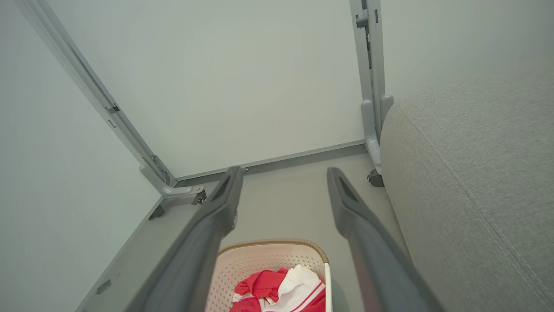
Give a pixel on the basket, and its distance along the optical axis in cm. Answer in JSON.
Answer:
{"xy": [259, 256], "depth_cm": 53.2}

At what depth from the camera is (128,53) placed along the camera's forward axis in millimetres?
762

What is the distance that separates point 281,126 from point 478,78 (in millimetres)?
592

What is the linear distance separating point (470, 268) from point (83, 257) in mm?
954

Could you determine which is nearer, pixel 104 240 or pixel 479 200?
pixel 479 200

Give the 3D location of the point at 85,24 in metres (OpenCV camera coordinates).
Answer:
(-0.673, -0.467, 0.714)

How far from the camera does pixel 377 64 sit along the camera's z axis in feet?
2.241

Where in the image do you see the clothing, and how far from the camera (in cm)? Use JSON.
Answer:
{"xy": [277, 288], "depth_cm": 49.7}

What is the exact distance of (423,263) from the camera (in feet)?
1.086

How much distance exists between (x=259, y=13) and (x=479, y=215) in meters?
0.710

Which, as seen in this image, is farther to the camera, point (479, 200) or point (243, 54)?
point (243, 54)

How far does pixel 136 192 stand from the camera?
0.875m

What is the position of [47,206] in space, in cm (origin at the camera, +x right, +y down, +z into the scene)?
(-66.7, 14.7, 59.4)

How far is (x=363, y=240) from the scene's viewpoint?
7.2 centimetres

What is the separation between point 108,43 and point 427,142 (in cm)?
102.0

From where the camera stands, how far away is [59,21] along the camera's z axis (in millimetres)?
716

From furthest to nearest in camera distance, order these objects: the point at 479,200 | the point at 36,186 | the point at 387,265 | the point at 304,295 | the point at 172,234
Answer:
1. the point at 172,234
2. the point at 36,186
3. the point at 304,295
4. the point at 479,200
5. the point at 387,265

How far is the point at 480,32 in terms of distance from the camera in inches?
23.15

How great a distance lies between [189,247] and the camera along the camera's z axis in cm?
6.8
